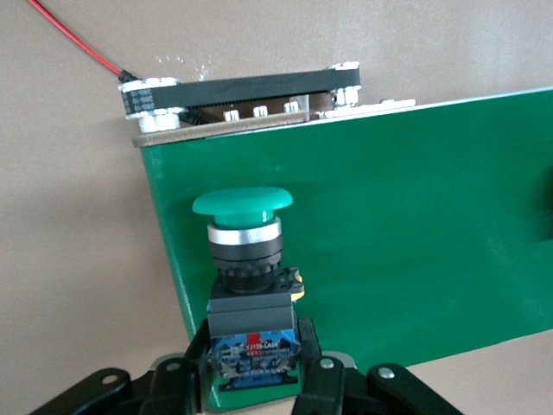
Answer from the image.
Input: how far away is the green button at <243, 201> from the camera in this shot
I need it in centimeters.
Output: Approx. 12.1 cm.
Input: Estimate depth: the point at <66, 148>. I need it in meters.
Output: Approx. 0.204 m.
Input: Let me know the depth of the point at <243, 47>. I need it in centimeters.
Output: Approx. 20.6 cm.
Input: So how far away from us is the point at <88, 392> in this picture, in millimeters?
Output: Approx. 101 mm.
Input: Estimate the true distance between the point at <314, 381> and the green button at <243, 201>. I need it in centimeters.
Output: Approx. 6.4 cm.
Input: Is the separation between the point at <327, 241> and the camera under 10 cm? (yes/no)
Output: No.
